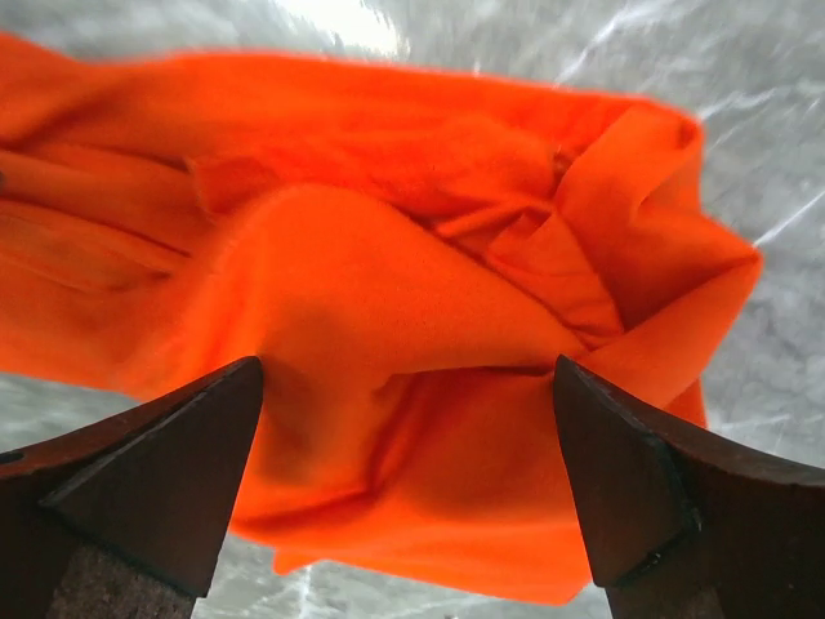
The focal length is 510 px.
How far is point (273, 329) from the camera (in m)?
0.148
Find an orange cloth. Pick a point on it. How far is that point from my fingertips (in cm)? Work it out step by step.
Where the fingertips would meet: at (404, 370), depth ≈ 14.9 cm
Orange cloth: at (407, 237), depth ≈ 15.7 cm
Ahead = object depth - fingertip depth = 15.7 - 14.9 = 0.8 cm
Right of the fingertips ≈ 0.1 cm
Down from the fingertips ≈ -4.0 cm
Distance = sqrt(ahead^2 + right^2 + down^2) = sqrt(0.8^2 + 0.1^2 + (-4.0)^2) = 4.1 cm
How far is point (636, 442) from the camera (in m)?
0.089
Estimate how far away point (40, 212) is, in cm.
18.5
